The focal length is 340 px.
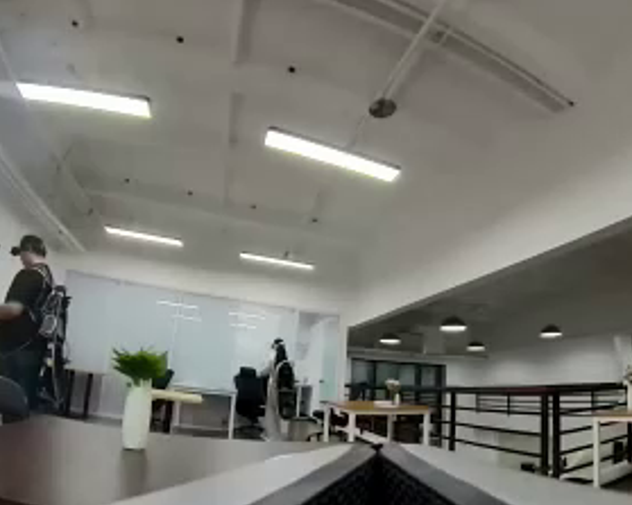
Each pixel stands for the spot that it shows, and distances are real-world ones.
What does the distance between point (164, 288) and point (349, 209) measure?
3475mm

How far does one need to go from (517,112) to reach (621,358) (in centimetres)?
534.1

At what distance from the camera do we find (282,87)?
10.883ft

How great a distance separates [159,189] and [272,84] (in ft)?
10.285

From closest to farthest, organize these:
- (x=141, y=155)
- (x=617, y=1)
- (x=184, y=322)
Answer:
(x=617, y=1) < (x=141, y=155) < (x=184, y=322)

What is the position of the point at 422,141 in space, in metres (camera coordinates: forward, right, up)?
(3.728, 1.196, 1.298)

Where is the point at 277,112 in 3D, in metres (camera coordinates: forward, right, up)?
(3.670, -0.447, 1.539)

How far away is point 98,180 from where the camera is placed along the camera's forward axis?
17.670ft

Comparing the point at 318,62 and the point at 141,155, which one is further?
the point at 141,155

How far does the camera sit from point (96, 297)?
5.426 m

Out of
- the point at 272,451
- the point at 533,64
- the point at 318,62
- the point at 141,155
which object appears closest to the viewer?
the point at 272,451

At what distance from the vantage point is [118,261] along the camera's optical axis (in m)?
5.763

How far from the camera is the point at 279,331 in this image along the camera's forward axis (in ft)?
20.465

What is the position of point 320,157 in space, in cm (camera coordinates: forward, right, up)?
(294.3, 2.8, 82.8)

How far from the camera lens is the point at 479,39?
225.0 centimetres

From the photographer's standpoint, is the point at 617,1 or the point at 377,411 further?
the point at 377,411

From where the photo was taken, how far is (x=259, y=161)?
458.1cm

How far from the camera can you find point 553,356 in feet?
16.502

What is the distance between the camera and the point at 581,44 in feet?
6.566

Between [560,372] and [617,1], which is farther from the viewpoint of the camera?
[560,372]

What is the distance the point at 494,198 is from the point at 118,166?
521.1 centimetres

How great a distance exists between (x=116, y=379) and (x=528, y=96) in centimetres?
662.8

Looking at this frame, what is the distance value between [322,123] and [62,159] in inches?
141.26
